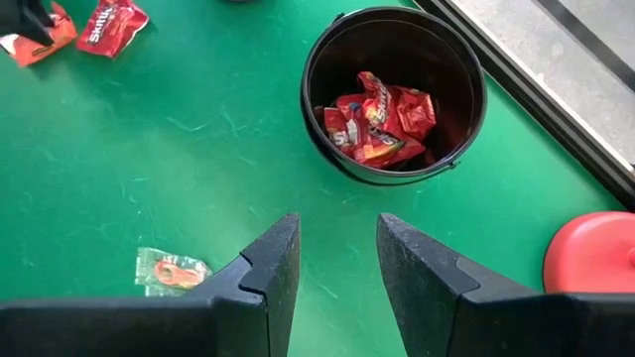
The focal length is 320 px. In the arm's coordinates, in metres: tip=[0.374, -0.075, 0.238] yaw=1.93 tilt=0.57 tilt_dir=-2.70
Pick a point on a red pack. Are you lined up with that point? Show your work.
Red pack: at (117, 20)
Spot straight below the gripper: (336, 241)
Gap right in the image ≈ -0.256 m
Gap up in the image ≈ 0.252 m
Image right, in the arm's axes = (cos(yaw), sin(yaw)) = (cos(1.93), sin(1.93)) = (-0.352, 0.936)
Image up, in the arm's axes = (-sin(yaw), cos(yaw)) = (-0.936, -0.352)
Move = gap right × image right + gap up × image up = -0.256 × (-0.352, 0.936) + 0.252 × (-0.936, -0.352) = (-0.146, -0.328) m
New position = tip + move = (0.374, -0.075) + (-0.146, -0.328) = (0.228, -0.403) m
Length of the move = √((-0.146)² + (-0.328)²) = 0.359 m
Lined up (within 0.02 m)? 0.359 ≥ 0.02, so no
